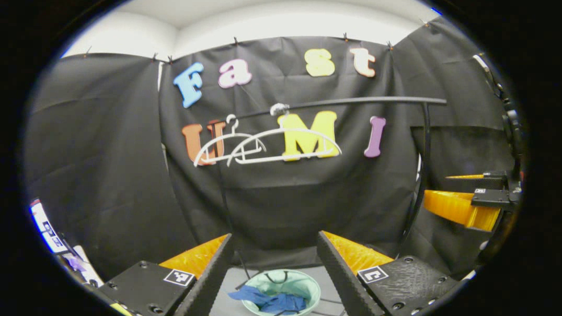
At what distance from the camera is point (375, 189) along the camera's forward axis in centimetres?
36.3

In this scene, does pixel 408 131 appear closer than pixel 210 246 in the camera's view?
No

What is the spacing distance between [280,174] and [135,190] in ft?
1.26

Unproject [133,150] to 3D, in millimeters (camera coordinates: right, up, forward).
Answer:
(-378, 27, 305)

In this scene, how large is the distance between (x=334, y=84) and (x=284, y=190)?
293 millimetres

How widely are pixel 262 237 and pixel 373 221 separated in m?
0.31

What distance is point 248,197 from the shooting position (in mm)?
370

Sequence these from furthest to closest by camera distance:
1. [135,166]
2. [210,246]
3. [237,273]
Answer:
[237,273] > [135,166] > [210,246]

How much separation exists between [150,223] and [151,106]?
14.69 inches

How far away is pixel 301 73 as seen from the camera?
32.4cm

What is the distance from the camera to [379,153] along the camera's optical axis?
350mm

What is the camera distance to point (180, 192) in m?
0.38

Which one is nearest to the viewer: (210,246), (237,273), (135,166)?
(210,246)

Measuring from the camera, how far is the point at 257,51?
1.049ft

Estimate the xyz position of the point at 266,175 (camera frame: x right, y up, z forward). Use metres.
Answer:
(-0.031, -0.043, 0.363)

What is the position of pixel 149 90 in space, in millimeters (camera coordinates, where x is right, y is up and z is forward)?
(-369, 225, 328)

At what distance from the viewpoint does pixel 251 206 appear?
374 millimetres

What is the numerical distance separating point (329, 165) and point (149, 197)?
1.555 feet

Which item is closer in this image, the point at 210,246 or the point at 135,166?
the point at 210,246

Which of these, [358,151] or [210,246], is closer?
[210,246]

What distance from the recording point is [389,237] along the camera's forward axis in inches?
14.76

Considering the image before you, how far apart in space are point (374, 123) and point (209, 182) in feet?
1.40

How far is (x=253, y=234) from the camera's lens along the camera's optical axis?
0.39 m
